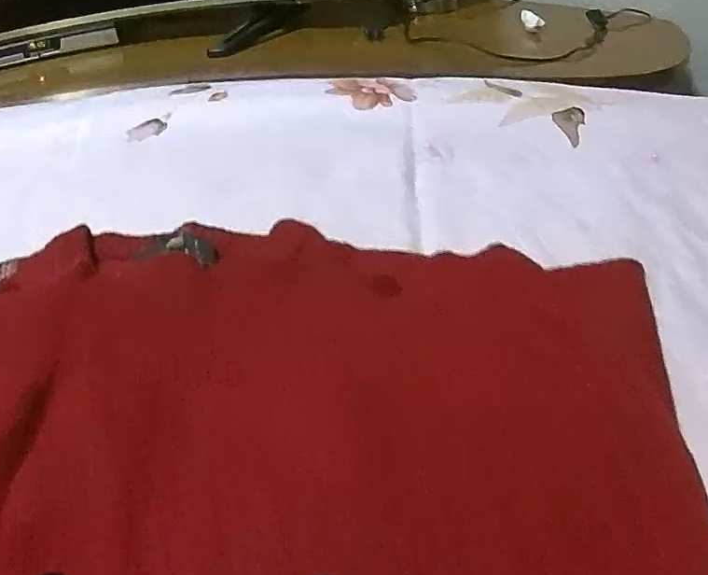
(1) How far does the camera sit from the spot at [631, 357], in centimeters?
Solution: about 24.5 cm
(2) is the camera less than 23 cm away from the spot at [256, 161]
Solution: no
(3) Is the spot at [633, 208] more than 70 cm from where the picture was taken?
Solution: no
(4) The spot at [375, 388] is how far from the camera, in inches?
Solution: about 9.3 in
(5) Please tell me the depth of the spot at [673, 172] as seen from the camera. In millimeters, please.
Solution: about 423 mm
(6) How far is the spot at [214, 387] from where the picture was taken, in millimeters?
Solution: about 241 mm
